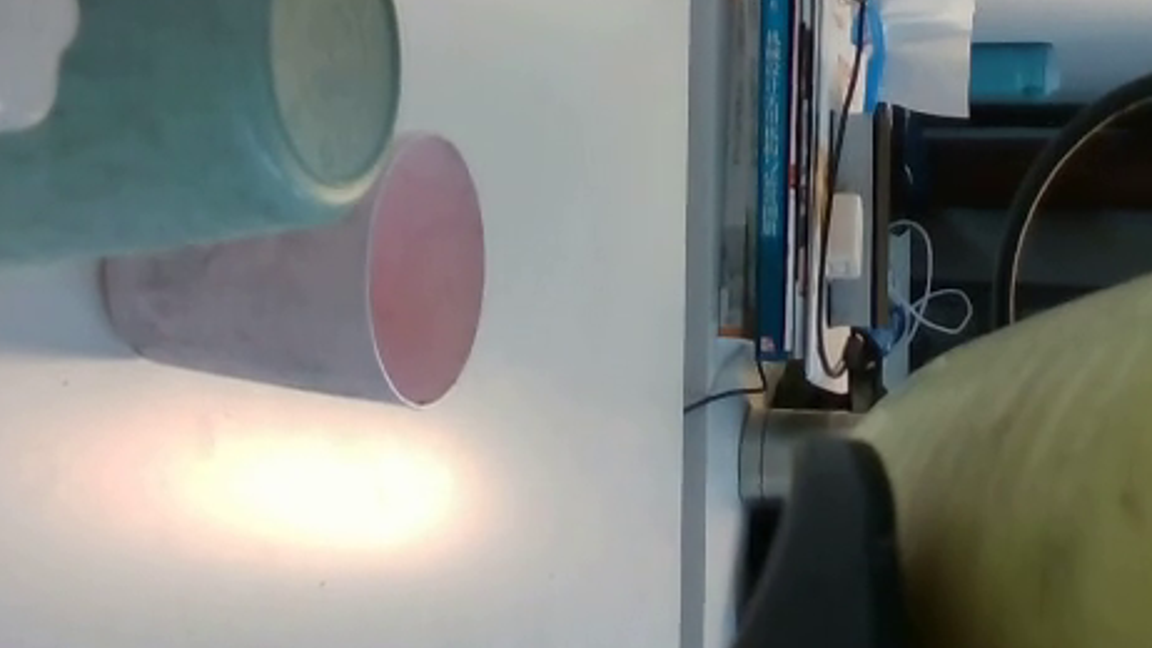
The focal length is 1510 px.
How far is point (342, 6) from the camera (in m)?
0.22
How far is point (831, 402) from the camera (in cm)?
98.8
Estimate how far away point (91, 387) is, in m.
0.35
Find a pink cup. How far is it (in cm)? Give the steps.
Location: (360, 307)
Opposite edges: (186, 365), (481, 244)
Span in the image = √((481 − 186)² + (365 − 244)²) = 319 px
Actual span ≈ 7.5 cm
Distance = focal length × actual span ÷ span in the image = 1510 × 7.5 ÷ 319 = 35.5 cm
